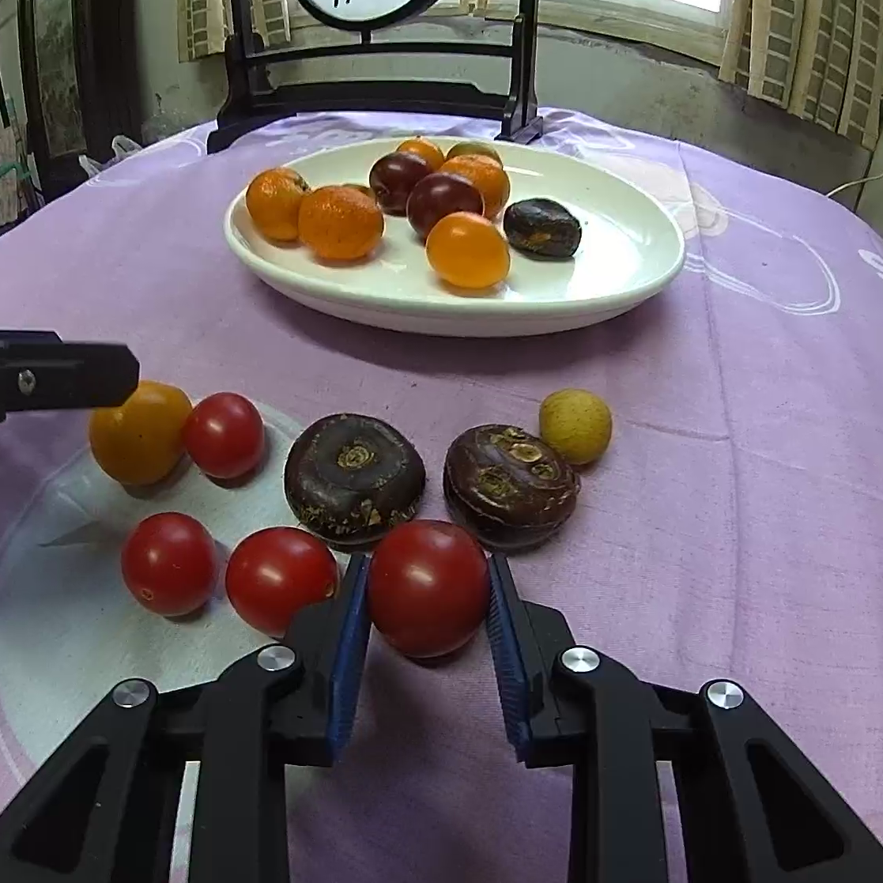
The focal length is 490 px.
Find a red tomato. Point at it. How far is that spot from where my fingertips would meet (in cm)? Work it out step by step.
Where the fingertips would meet: at (433, 578), depth ~ 12.9 cm
Red tomato: at (428, 571), depth ~ 10.2 cm
Forward = object depth - fingertip depth = 10.2 - 12.9 = -2.7 cm
Right of the fingertips ~ -0.1 cm
Down from the fingertips ~ -0.9 cm
Total distance = sqrt(forward**2 + right**2 + down**2) = sqrt((-2.7)**2 + (-0.1)**2 + (-0.9)**2) = 2.8 cm
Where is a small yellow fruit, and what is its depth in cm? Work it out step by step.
Pixel: (574, 417)
Edge pixels: (546, 398), (607, 448)
Size in the image = sqrt((607 - 546)**2 + (448 - 398)**2) = 79 px
Real size ~ 2.6 cm
Distance from the camera = focal length * real size / size in the image = 490 * 2.6 / 79 = 16.1 cm
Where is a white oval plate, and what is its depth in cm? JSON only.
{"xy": [631, 254], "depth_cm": 24.7}
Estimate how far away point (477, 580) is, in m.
0.105
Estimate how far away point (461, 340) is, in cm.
20.7
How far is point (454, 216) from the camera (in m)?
0.205
